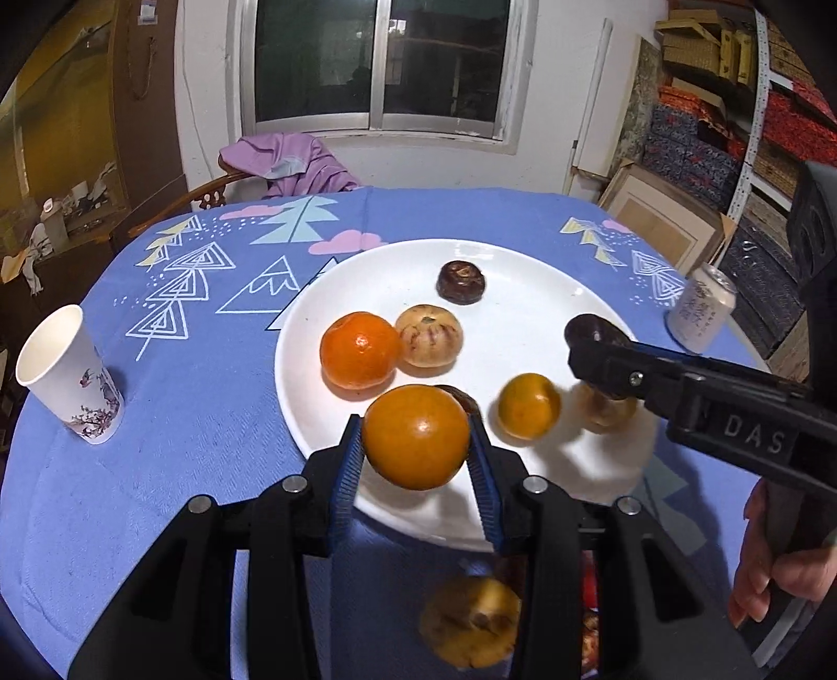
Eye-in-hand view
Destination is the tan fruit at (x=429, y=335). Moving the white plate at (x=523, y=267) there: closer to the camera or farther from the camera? closer
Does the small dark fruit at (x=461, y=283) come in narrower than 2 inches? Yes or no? yes
